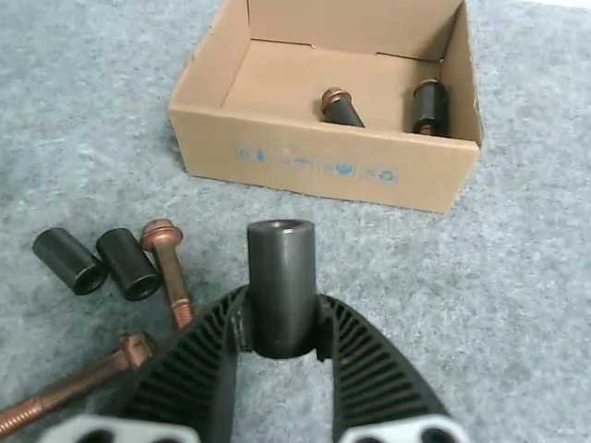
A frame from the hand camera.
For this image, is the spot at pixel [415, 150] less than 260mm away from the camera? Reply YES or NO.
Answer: YES.
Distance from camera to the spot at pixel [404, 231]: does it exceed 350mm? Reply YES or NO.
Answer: NO.
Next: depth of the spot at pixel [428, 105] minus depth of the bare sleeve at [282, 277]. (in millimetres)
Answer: ~148mm.
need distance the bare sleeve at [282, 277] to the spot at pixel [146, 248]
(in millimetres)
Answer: ~118mm.
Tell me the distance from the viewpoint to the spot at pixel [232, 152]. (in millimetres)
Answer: ~220mm.
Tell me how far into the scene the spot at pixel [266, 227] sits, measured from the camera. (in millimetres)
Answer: ~113mm.
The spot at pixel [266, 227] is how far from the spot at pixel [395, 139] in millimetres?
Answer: ~104mm.
